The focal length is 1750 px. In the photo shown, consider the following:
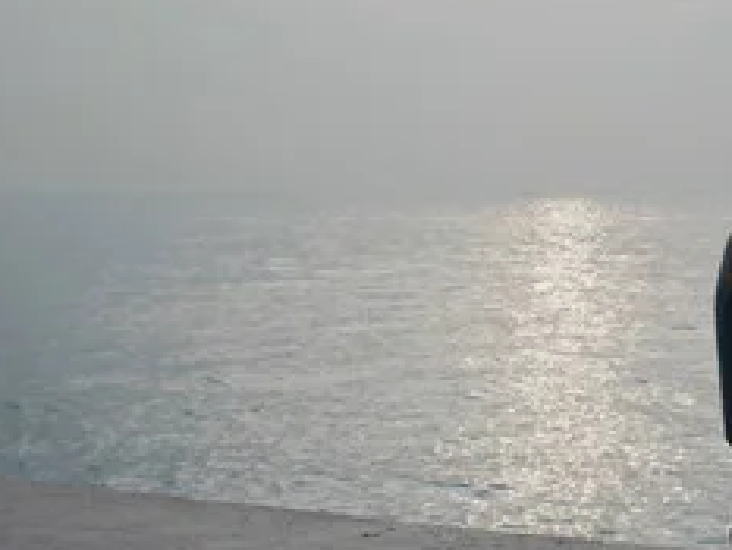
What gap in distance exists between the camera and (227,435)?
1811 inches

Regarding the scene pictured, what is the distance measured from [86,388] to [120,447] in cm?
1325

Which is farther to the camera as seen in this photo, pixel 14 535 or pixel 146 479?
pixel 146 479

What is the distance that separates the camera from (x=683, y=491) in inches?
1448

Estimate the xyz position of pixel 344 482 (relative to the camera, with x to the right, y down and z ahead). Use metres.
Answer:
(-0.46, 4.56, 38.85)

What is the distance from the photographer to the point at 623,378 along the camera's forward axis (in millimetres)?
58175

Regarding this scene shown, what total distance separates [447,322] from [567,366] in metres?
18.1

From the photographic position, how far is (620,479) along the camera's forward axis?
39.6m

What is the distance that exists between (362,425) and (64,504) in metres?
42.2

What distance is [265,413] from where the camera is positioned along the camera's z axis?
166 feet

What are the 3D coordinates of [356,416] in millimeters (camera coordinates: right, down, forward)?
(-238, 3892, 48578)

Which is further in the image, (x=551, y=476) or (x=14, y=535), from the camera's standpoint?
(x=551, y=476)

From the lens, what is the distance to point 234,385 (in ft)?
183

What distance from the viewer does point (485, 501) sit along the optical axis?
37.2 metres

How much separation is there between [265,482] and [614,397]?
56.4 ft

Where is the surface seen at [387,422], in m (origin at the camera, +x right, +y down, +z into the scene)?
(0.61, 3.99, 47.62)

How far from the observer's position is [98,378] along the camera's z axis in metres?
60.5

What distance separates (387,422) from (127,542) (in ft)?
143

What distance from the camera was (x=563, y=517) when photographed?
35.5 metres

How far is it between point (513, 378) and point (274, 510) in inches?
2194
